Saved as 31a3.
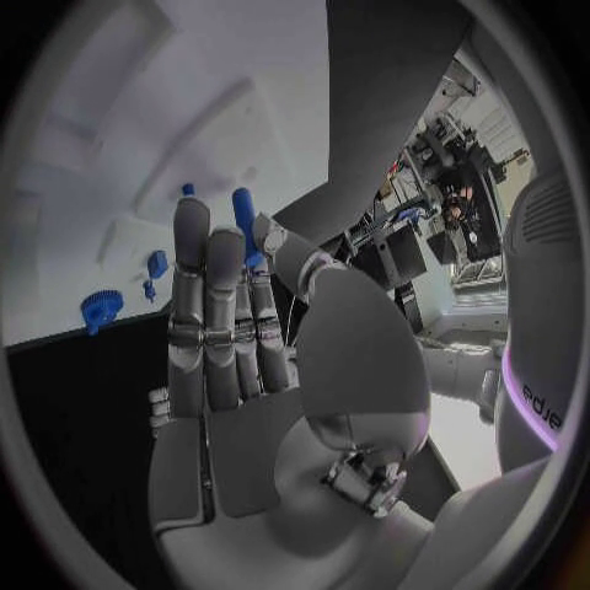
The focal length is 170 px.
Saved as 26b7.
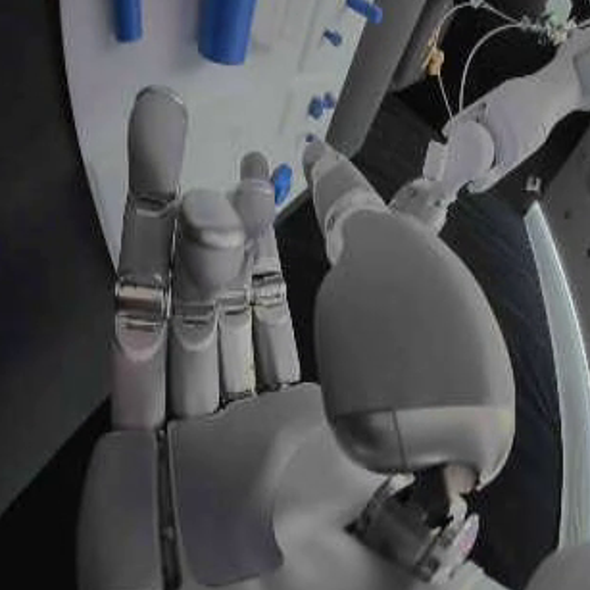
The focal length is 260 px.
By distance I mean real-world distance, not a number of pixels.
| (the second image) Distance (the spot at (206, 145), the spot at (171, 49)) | 82 mm |
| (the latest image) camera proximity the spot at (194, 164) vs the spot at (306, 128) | The spot at (194, 164) |
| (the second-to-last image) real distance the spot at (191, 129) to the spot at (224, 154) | 32 mm |
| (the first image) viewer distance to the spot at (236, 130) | 88 mm |
